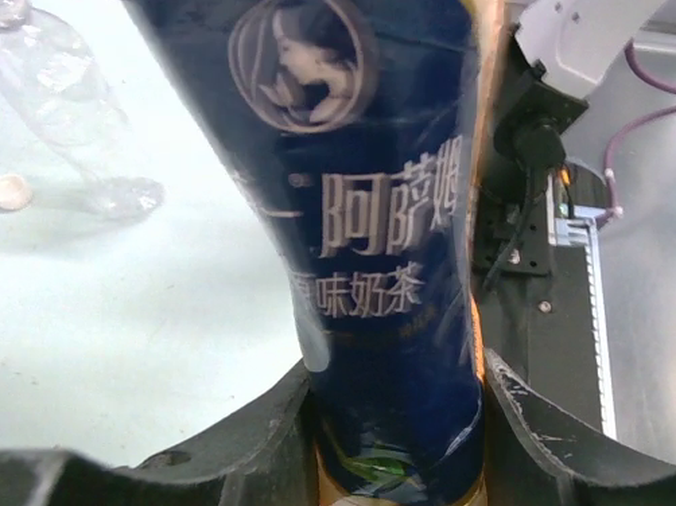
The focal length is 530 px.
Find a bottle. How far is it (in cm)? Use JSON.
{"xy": [43, 67], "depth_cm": 34.1}
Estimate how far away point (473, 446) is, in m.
0.117
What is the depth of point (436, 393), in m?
0.105
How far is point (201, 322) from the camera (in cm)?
43.0
